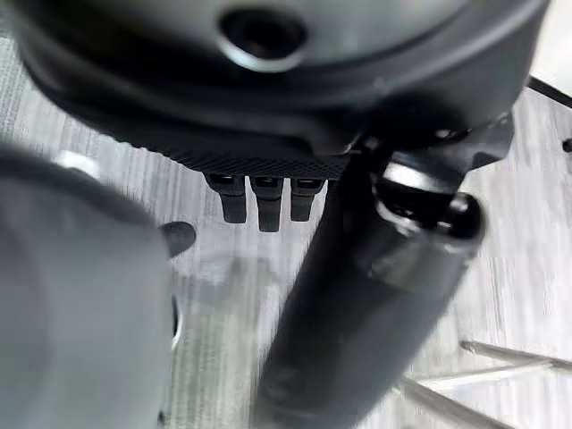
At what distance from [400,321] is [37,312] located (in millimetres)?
108

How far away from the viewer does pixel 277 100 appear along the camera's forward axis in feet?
0.175

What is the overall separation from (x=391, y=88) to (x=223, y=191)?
3.66 inches

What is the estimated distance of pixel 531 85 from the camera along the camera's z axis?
105.7 cm

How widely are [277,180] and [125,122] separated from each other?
5.7 centimetres

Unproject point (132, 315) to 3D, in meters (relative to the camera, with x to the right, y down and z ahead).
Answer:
(-0.077, 0.042, 0.126)

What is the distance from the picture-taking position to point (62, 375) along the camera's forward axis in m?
0.090

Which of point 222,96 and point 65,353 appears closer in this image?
point 222,96

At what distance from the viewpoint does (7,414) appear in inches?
2.89

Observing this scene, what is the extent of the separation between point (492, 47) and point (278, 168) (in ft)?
0.170

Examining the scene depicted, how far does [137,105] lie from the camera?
0.056 m

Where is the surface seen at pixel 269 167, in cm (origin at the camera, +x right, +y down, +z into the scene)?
(-0.9, -1.7, 7.8)

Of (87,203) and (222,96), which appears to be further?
(87,203)

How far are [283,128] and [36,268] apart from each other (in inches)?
3.77

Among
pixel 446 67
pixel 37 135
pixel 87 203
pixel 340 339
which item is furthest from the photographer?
pixel 37 135

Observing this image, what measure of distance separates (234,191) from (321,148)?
0.074 m

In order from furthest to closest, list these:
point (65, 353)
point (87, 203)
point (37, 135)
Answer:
1. point (37, 135)
2. point (87, 203)
3. point (65, 353)

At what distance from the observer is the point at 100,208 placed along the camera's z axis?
0.132 m

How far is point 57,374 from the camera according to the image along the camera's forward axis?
0.089 m

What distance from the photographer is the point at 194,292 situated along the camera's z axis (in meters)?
0.507

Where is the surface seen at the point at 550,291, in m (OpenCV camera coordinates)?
(0.877, 0.231, 0.949)

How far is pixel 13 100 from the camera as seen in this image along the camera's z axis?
1.458 ft
